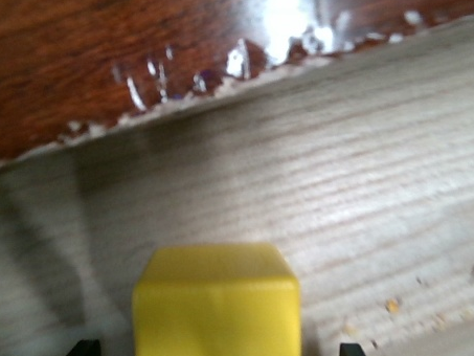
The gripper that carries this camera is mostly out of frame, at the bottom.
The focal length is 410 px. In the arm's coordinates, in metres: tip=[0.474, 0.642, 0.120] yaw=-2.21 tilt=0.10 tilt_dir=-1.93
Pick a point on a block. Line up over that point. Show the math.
Block: at (218, 339)
Spot straight below the gripper: (223, 353)
Gap right in the picture ~ -0.003 m
Gap up in the picture ~ 0.024 m
Picture right, in the arm's axes = (cos(yaw), sin(yaw)) = (cos(-2.21), sin(-2.21)) = (-0.597, -0.803)
Picture up, in the arm's axes = (-sin(yaw), cos(yaw)) = (0.803, -0.597)
Move = gap right * picture right + gap up * picture up = -0.003 * (-0.597, -0.803) + 0.024 * (0.803, -0.597) = (0.021, -0.012) m
Goal = tip + move = (0.474, 0.642) + (0.021, -0.012) = (0.495, 0.630) m
Distance to move = sqrt(0.021**2 + (-0.012)**2) = 0.024 m
Already lined up (within 0.02 m)? 0.024 >= 0.02, so no
